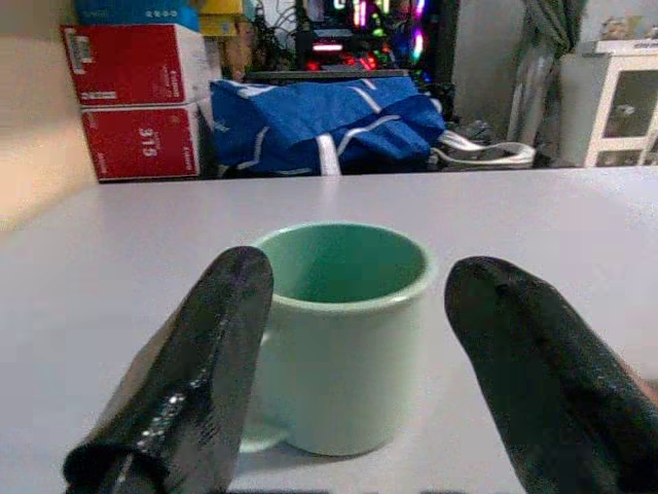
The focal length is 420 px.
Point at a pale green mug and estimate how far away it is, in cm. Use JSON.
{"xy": [341, 333], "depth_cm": 15.6}
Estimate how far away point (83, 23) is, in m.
0.578
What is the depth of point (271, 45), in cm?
114.5
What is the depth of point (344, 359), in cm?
15.9
